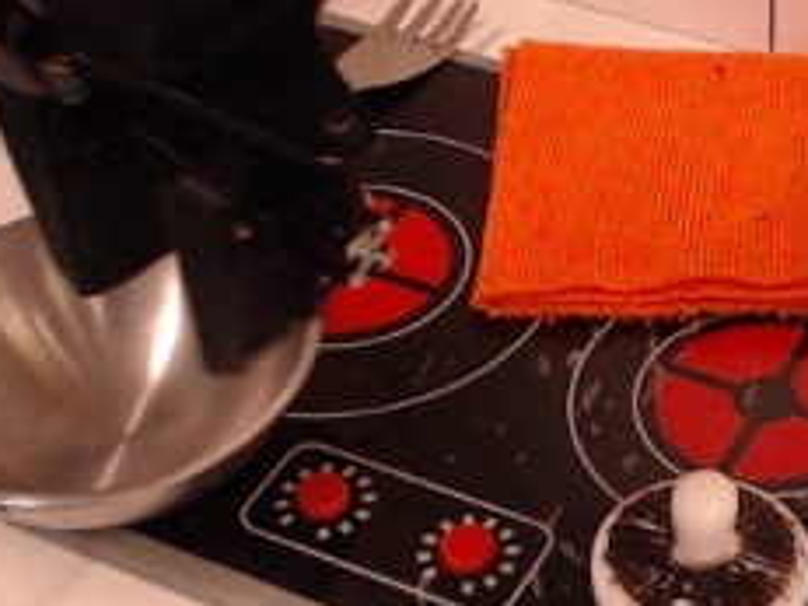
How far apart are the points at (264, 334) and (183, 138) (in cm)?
4.2
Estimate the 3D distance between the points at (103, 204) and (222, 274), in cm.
5.0
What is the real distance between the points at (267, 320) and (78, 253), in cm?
4.1
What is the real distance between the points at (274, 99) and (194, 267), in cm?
3.9
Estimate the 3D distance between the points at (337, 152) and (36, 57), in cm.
7.3
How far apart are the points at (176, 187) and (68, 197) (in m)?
0.046
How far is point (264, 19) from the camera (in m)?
0.361
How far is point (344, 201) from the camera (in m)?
0.350
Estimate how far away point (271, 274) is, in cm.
38.5
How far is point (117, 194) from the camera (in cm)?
40.2
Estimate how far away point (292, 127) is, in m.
0.340
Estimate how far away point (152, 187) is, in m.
0.408
